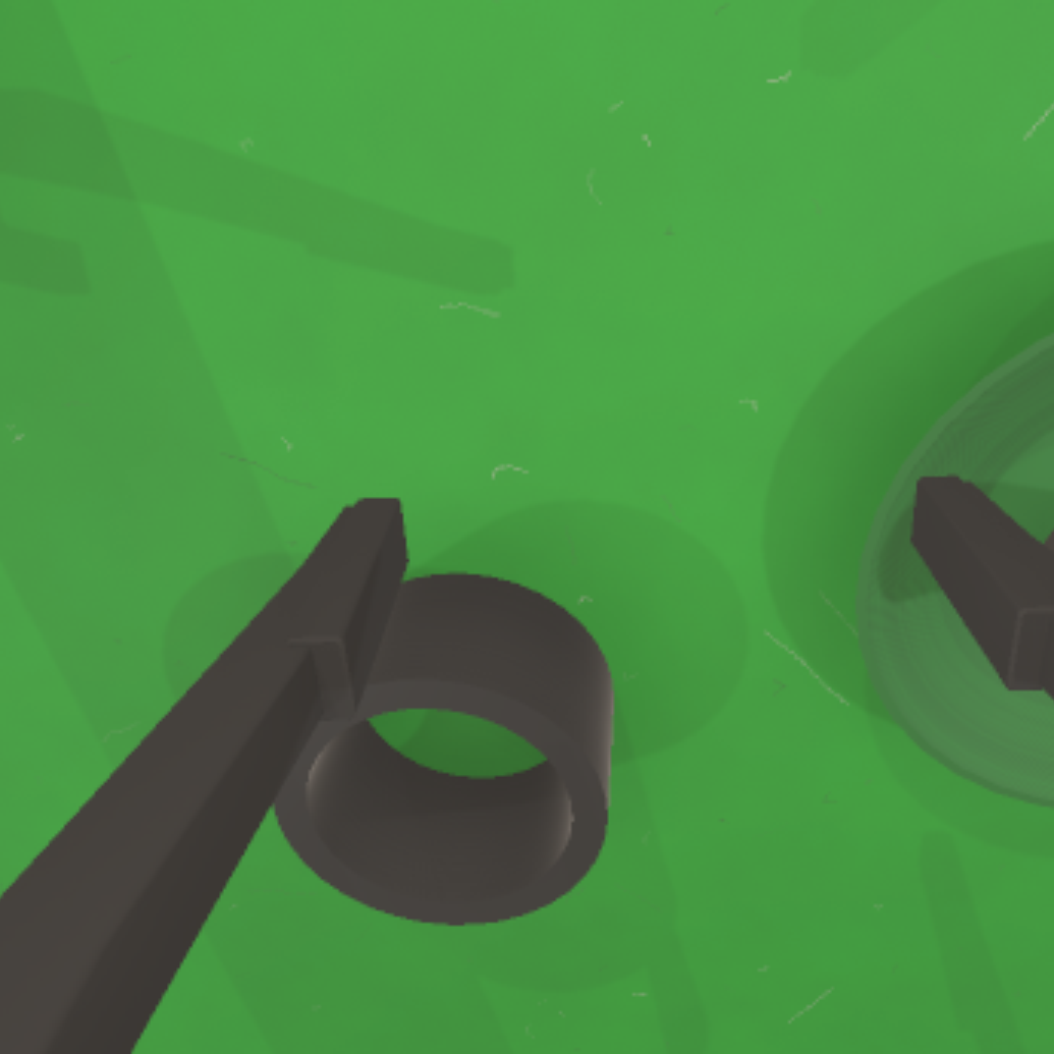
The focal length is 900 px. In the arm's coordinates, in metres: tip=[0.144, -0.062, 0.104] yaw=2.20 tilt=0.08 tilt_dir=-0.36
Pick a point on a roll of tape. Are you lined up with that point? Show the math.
Roll of tape: at (447, 820)
Going straight down, the gripper lands at: (656, 339)
Error right in the image ≈ -0.070 m
Error up in the image ≈ -0.161 m
Image right, in the arm's axes = (cos(yaw), sin(yaw)) = (cos(2.20), sin(2.20)) = (-0.589, 0.808)
Image up, in the arm's axes = (-sin(yaw), cos(yaw)) = (-0.808, -0.589)
Move = error right × image right + error up × image up = -0.070 × (-0.589, 0.808) + (-0.161) × (-0.808, -0.589) = (0.171, 0.038) m
Goal = tip + move = (0.144, -0.062) + (0.171, 0.038) = (0.315, -0.024) m
Length of the move = √(0.171² + 0.038²) = 0.175 m
Lined up (within 0.02 m)? 0.175 ≥ 0.02, so no
